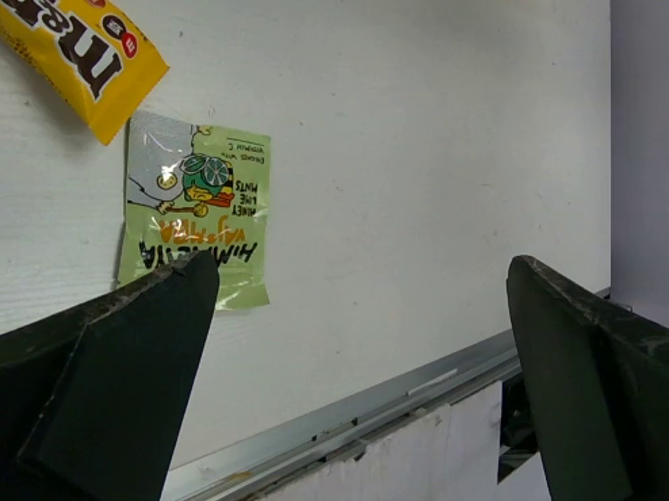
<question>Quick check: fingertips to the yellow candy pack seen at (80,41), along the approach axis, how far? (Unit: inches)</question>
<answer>4.8</answer>
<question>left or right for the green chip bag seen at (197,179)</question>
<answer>left</answer>
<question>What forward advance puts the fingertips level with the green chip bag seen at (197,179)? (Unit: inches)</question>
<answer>4.6</answer>
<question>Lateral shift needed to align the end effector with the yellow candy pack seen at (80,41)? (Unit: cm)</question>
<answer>left by 12.8</answer>
